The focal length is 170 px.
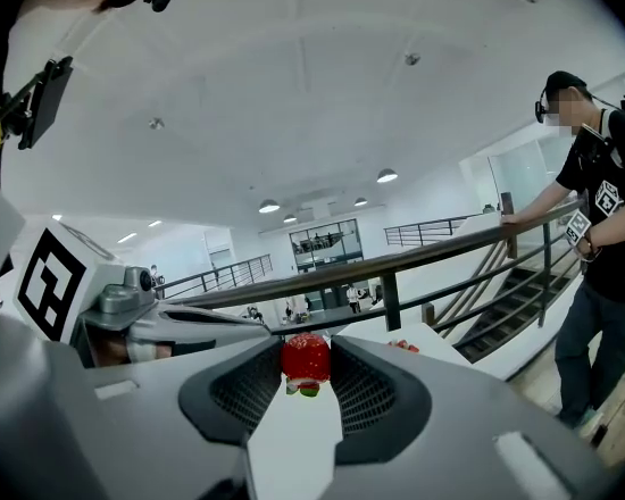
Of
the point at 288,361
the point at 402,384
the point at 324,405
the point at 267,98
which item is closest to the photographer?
the point at 402,384

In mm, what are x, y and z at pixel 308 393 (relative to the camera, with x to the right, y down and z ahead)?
(-2, 91, 89)

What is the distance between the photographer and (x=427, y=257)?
604 millimetres

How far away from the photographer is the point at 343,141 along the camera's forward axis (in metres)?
3.42

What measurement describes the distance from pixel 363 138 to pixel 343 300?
5646mm

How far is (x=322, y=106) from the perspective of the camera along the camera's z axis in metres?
2.41

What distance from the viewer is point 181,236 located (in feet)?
14.90

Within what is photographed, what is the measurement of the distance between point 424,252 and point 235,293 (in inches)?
31.25

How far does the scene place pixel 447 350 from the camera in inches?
13.70

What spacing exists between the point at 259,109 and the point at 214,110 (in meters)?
0.69

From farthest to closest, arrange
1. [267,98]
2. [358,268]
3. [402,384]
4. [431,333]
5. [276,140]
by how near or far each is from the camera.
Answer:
[276,140]
[267,98]
[358,268]
[431,333]
[402,384]

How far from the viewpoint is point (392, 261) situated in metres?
0.61

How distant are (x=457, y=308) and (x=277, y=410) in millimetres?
2891

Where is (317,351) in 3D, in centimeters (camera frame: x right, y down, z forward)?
(0.3, 5.8, 8.8)

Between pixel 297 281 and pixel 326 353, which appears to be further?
pixel 297 281

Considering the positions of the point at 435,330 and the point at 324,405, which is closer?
the point at 324,405

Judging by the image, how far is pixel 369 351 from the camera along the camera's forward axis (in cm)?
7.0

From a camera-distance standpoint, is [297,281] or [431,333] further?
[297,281]

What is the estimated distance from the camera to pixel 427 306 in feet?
6.61

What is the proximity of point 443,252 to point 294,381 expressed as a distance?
754mm

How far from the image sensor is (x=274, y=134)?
2.80m

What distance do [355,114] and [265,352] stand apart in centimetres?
379.7

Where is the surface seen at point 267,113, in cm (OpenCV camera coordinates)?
(-71.3, -221.1, 228.9)
